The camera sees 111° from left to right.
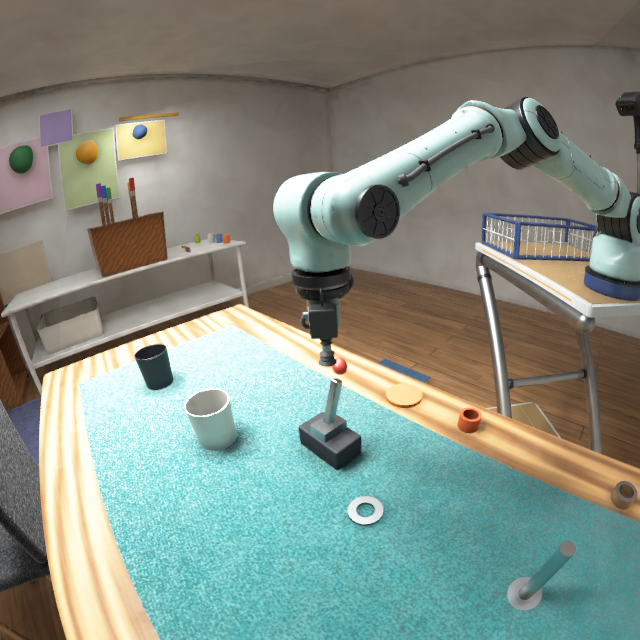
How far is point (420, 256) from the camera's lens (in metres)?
3.860

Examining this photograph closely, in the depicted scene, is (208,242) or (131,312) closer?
(131,312)

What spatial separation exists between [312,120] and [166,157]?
2.103 m

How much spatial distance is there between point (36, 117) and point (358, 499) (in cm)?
375.5

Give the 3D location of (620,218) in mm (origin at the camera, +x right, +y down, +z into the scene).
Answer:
(669, -226, 496)

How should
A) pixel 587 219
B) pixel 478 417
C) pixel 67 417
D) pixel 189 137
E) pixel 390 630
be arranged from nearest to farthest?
pixel 390 630 → pixel 478 417 → pixel 67 417 → pixel 587 219 → pixel 189 137

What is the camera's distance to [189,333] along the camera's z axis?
1097 millimetres

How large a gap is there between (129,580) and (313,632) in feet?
0.864

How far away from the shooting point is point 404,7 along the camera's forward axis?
1676 millimetres

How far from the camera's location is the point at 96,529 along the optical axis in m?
0.377

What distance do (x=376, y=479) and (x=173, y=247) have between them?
10.436 ft

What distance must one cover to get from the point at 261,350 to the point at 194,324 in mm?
393

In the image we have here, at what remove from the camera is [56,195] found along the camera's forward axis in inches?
89.57

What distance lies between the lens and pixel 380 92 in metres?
3.396

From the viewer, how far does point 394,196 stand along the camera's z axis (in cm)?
27.3

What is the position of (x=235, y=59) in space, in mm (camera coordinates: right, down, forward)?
(-862, -2659, 2571)

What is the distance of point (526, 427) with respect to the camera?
0.543 m

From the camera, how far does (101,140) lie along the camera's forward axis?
2342mm

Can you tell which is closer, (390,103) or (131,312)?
(131,312)

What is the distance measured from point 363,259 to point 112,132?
3542 mm

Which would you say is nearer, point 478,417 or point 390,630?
point 390,630

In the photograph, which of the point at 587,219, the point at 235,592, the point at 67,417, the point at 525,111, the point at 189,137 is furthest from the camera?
the point at 189,137

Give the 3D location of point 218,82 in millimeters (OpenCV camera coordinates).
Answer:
(-1160, -2715, 2985)
